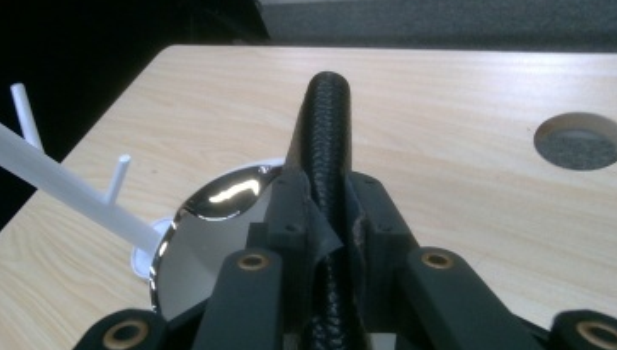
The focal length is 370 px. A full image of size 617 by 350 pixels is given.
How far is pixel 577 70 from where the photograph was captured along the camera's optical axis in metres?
0.290

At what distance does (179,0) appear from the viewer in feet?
3.815

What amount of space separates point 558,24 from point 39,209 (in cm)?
147.5

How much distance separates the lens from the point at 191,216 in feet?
0.579

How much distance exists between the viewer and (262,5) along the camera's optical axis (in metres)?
1.996

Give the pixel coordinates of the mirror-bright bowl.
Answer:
(208,228)

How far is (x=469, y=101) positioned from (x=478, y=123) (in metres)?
0.025

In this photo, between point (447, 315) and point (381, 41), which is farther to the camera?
point (381, 41)

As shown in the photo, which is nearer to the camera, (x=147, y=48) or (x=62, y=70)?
(x=62, y=70)

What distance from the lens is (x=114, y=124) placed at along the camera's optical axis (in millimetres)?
496

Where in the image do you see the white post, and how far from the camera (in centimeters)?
[29,172], 21.8 centimeters

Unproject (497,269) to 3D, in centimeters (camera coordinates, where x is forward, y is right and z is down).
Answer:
(22.9, 11.4, 5.7)

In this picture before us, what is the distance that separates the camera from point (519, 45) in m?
1.245

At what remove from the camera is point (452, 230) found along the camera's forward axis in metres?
0.252

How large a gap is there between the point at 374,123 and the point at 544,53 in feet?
0.465

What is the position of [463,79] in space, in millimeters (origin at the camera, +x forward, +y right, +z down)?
(324, 132, -83)

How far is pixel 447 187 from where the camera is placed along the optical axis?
10.68 inches

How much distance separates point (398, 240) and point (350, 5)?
1.823 meters
